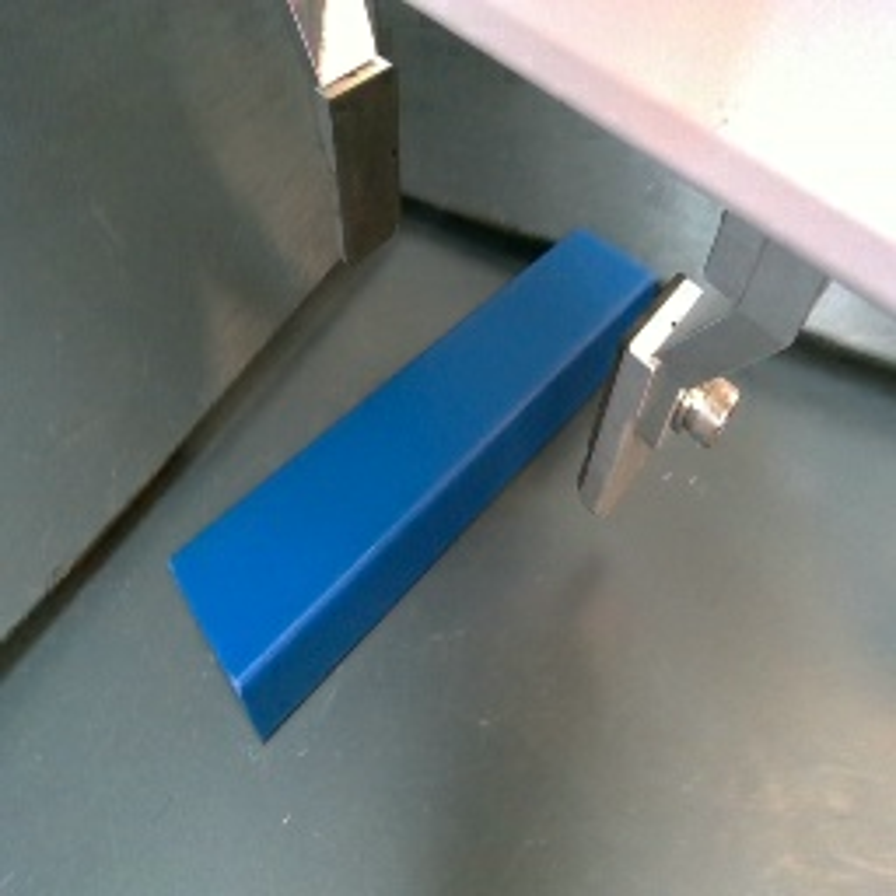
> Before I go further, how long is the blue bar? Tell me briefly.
I'd say 14.5cm.
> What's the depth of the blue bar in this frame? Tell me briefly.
The camera is 12.0cm from the blue bar.
